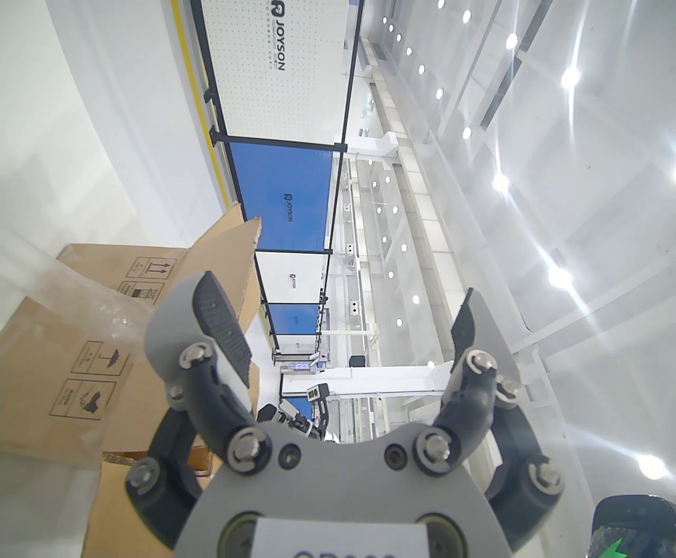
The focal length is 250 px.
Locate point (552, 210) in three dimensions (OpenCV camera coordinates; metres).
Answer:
(3.722, -1.242, 4.345)

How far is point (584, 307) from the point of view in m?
3.79

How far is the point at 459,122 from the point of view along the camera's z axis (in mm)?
6748

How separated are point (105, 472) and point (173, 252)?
0.23 m

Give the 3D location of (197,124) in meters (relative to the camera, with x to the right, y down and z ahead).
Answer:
(-1.132, -1.191, 1.876)

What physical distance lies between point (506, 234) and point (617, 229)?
2218 mm

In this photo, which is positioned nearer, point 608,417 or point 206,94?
point 206,94

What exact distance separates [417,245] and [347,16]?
6853 mm

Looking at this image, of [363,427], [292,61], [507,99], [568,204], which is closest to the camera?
[292,61]

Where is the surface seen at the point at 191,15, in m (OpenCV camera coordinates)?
(-1.065, -1.828, 1.581)

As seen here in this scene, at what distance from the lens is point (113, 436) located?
18.4cm

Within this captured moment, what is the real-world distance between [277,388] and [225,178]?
18.227 feet

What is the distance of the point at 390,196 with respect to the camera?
9.15 meters

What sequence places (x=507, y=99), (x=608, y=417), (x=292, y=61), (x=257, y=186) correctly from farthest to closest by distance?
(x=507, y=99), (x=608, y=417), (x=257, y=186), (x=292, y=61)

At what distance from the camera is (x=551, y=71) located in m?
3.97

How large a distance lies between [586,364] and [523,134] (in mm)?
4410

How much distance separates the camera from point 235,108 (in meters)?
2.01

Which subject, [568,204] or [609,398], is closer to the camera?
[609,398]

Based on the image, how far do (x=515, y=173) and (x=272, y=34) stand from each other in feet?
17.66

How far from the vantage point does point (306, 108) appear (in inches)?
80.09

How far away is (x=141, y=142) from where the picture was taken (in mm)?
1262

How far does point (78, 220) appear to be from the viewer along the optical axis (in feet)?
1.05

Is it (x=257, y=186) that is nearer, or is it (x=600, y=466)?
(x=257, y=186)
